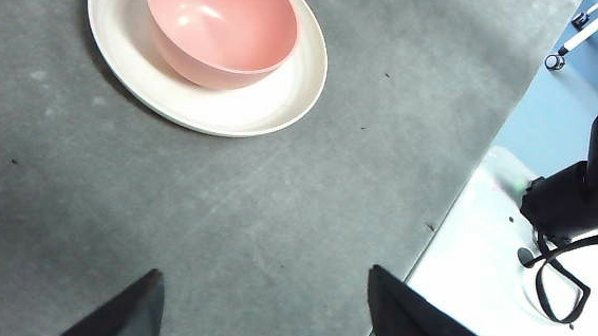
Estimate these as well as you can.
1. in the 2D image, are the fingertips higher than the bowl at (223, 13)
No.
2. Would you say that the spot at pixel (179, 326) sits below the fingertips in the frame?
Yes.
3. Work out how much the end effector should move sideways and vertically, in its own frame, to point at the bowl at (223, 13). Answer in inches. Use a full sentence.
To line the gripper up with the bowl at (223, 13) in its own frame, it should move 1.6 inches left and 2.0 inches up.
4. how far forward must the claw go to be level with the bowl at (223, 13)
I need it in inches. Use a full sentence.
The forward offset of the bowl at (223, 13) from the gripper's fingertips along the gripper's axis is 13.1 inches.
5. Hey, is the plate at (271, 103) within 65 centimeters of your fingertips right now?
yes
